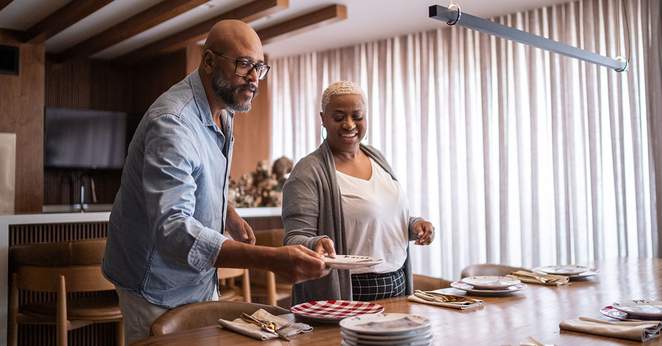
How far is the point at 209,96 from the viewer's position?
165 centimetres

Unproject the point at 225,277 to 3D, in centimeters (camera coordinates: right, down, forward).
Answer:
(-55, 54, 288)

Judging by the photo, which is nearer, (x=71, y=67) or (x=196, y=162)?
(x=196, y=162)

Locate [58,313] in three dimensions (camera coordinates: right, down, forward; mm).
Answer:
(-1216, 627, 2467)

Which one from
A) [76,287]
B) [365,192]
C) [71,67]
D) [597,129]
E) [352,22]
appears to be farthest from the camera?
[71,67]

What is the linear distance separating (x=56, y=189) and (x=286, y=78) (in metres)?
2.81

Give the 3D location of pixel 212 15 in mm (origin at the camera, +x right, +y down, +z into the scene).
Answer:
(-1020, -1360, 4770)

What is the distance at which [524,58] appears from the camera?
4715mm

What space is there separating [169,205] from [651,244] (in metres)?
3.82

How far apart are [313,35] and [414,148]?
4.93 feet

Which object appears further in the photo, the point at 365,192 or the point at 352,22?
the point at 352,22

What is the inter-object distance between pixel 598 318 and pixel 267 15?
355 centimetres

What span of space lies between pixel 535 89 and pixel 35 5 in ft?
13.6

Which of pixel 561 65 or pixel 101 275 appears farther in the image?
pixel 561 65

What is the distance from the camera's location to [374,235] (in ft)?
6.54

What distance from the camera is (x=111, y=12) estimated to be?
15.3 feet

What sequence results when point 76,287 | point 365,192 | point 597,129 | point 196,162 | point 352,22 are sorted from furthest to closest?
point 352,22
point 597,129
point 76,287
point 365,192
point 196,162

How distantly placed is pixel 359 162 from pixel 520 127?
115 inches

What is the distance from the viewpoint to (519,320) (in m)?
1.50

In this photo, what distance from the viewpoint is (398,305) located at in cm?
174

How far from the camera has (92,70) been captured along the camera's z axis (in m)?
6.34

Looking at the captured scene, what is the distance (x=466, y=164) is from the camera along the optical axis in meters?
5.02

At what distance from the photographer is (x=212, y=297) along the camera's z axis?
179 centimetres
